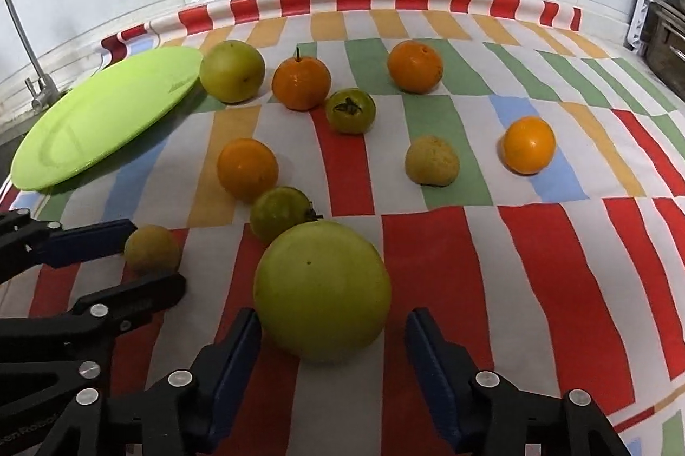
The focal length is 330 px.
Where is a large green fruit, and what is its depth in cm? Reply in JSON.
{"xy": [320, 285], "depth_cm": 9.6}
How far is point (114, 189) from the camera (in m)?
0.191
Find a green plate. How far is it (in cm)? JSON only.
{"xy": [125, 97], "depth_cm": 26.8}
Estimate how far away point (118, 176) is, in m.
0.198
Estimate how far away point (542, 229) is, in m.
0.149
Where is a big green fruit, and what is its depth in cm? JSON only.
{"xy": [233, 68], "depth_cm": 20.8}
